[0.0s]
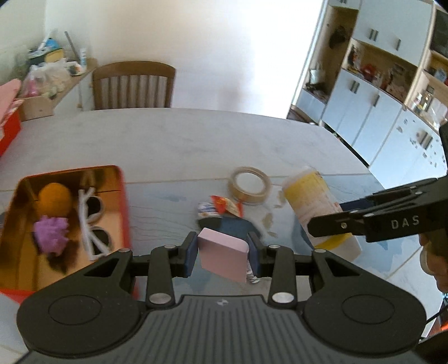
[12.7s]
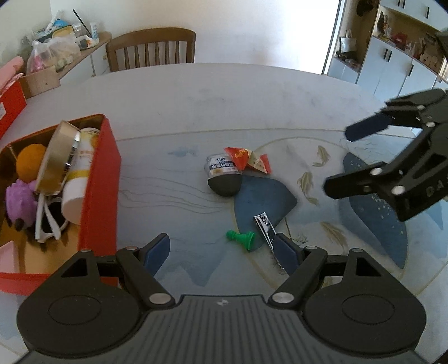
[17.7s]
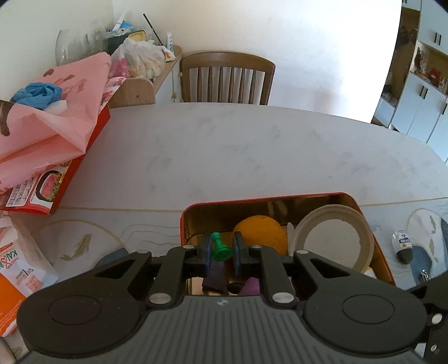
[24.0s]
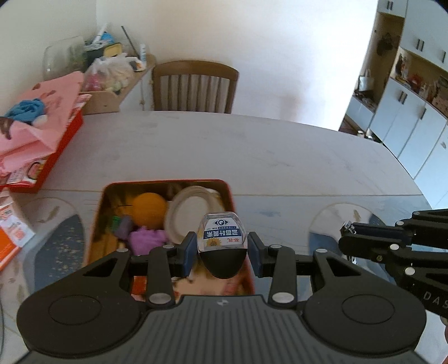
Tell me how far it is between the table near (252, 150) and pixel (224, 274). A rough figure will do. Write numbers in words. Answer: Thirty-six centimetres.
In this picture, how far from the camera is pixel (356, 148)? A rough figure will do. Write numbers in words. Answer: Fifty-six centimetres.
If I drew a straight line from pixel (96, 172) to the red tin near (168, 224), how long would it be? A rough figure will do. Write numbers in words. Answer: Twenty-three centimetres.
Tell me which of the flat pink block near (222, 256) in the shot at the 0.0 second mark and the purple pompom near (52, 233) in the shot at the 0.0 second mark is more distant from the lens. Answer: The purple pompom.
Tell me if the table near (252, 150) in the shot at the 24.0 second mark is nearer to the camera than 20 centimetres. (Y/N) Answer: N.
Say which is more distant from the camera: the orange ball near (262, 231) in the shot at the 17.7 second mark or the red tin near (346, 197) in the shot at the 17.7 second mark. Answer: The red tin.
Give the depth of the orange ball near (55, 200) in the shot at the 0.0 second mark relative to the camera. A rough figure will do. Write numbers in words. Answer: Twenty-two centimetres.
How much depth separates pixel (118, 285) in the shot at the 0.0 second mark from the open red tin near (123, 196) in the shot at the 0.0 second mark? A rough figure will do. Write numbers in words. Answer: Eighteen centimetres.
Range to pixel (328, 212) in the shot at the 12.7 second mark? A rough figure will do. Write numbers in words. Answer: Twenty-one centimetres.
